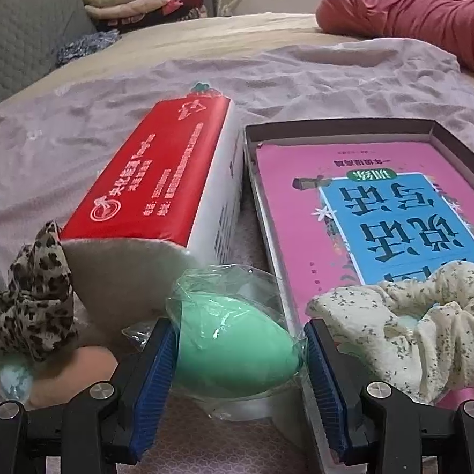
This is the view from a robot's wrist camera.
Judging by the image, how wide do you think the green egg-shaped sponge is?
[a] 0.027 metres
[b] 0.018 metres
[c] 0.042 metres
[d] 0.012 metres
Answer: c
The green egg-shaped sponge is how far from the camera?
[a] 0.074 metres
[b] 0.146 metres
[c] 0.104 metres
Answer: c
